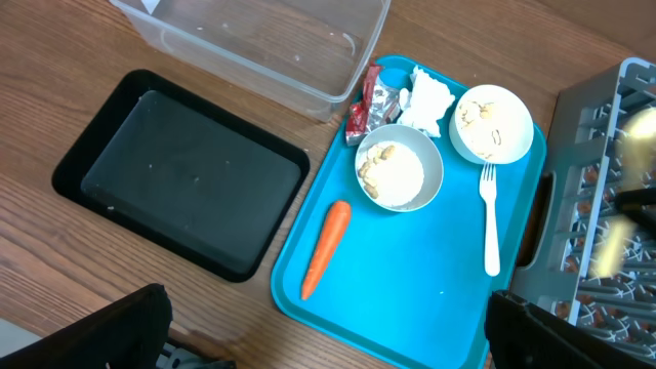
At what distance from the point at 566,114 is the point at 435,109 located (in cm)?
22.9

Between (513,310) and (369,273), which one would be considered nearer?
(513,310)

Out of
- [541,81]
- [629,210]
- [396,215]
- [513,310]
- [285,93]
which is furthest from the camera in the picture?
[541,81]

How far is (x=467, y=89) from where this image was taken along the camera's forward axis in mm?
512

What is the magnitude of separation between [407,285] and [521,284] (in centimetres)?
15.9

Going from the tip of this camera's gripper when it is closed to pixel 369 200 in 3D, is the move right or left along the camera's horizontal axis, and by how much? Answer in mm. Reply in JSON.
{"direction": "right", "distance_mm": 58}

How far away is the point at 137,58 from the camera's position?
1.551 ft

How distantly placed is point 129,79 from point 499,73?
1.841 ft

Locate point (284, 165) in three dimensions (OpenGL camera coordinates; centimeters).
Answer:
(-6.2, 2.8, -46.4)

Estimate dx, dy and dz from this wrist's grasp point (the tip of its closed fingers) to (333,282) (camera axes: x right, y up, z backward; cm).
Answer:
(0.7, -9.4, -34.6)

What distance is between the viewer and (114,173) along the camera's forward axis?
43.5 cm

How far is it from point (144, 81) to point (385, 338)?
1.562ft

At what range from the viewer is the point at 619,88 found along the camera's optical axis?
1.644 feet

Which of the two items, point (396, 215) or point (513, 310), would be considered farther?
point (396, 215)

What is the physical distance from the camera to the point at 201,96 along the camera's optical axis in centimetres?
47.3

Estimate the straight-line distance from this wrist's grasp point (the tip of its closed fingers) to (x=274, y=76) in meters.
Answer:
0.347

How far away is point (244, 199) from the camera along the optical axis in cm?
44.9

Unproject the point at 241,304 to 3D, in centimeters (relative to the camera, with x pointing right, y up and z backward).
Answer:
(-11.2, -15.2, -42.3)

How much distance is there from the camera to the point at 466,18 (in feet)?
1.844

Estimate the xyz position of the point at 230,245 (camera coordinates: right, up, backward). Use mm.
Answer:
(-129, -78, -435)

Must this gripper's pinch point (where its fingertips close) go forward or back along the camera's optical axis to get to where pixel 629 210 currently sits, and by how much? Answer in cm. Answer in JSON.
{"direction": "forward", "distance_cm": 19.4}

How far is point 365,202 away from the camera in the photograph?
1.536 ft

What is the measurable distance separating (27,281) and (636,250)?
0.833 metres

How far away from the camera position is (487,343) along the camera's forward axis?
43.7 cm

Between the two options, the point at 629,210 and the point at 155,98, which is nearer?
the point at 629,210

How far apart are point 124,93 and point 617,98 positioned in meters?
0.661

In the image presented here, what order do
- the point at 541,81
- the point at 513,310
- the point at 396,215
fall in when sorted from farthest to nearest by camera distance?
the point at 541,81
the point at 396,215
the point at 513,310
